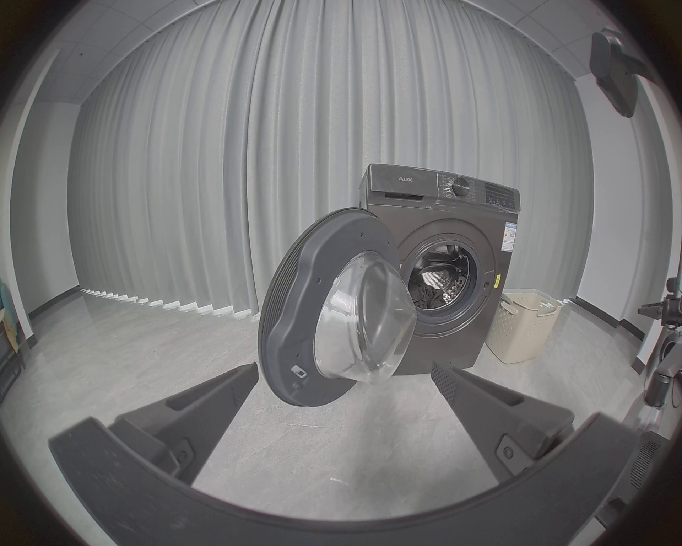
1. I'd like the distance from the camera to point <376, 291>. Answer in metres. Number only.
0.343
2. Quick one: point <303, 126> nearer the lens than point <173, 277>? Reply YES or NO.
YES
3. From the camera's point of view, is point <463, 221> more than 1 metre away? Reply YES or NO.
NO
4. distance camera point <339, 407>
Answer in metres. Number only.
0.618
